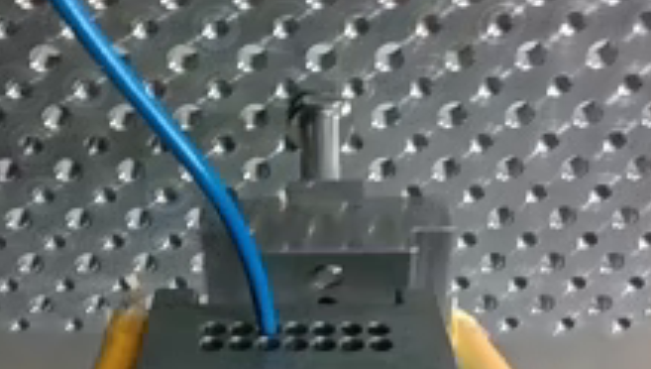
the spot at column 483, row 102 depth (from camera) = 272 mm.
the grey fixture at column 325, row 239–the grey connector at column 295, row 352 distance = 25 mm.
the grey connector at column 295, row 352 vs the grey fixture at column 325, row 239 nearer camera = The grey connector.
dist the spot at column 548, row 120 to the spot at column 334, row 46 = 70 mm.
